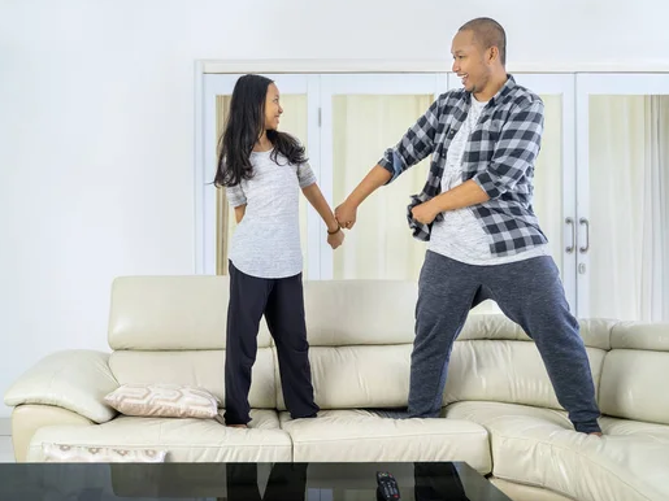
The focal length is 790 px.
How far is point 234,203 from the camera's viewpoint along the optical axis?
275 cm

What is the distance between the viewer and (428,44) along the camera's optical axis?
14.1 ft

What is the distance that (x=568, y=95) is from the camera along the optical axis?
173 inches

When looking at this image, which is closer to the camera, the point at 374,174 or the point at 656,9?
the point at 374,174

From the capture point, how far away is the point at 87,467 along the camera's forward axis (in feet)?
6.05

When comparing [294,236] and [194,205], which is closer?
[294,236]

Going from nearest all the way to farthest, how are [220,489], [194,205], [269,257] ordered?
[220,489], [269,257], [194,205]

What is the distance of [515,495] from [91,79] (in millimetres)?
3136

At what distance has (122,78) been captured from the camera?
14.0ft

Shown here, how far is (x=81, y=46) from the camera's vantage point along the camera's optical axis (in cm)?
424

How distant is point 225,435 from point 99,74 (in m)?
2.65

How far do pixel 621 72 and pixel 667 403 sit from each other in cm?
251

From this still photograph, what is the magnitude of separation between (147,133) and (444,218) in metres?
2.24

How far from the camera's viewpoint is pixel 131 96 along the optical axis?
4.26m

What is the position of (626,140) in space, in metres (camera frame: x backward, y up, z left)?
(-4.42, 0.62, -1.66)

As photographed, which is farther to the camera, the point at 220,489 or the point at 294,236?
the point at 294,236

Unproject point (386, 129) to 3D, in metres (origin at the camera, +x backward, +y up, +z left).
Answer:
(-4.42, 0.68, -0.29)

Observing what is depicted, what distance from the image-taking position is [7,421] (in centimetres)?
421

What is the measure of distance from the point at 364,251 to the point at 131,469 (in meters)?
2.71

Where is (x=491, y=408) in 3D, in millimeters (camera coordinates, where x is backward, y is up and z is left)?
(-2695, -543, -541)

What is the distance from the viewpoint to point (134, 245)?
4264mm

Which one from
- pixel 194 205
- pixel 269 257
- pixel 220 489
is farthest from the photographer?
pixel 194 205

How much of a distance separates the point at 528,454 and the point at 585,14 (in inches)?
114
